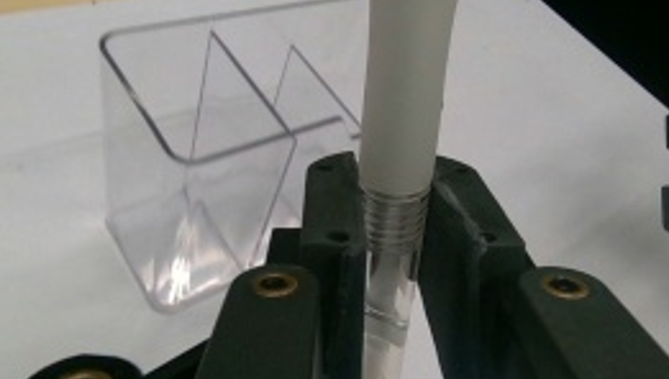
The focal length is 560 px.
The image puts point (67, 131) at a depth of 0.280 m.
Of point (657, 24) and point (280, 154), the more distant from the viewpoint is point (657, 24).
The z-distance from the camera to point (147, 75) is 0.203 m.
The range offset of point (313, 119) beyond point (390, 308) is 0.135 m.
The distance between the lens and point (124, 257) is 0.248 m.
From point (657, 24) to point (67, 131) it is 0.713 m.
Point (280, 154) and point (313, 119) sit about 0.056 m from each other.
